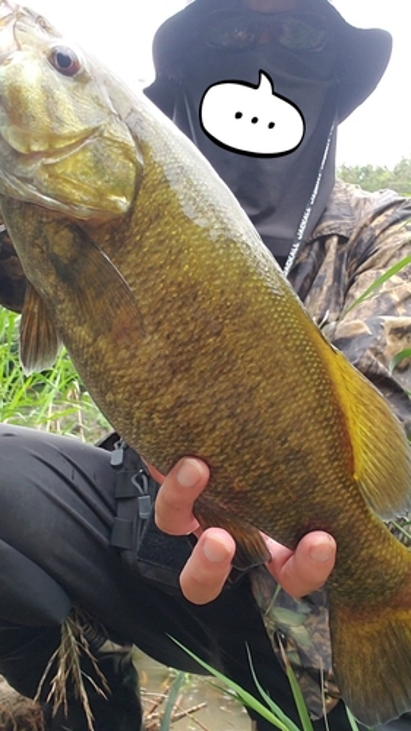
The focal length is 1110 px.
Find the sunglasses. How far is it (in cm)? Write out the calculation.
Location: (265, 29)
Edges: (202, 28), (328, 31)
Size in the image = sqrt((328 - 202)^2 + (31 - 28)^2) = 126 px
True size: about 14.0 cm
Depth = focal length * true size / size in the image = 1110 * 14.0 / 126 = 123.3 cm
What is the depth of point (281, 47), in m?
1.23
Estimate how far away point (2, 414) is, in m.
1.54
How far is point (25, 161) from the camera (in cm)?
73.3
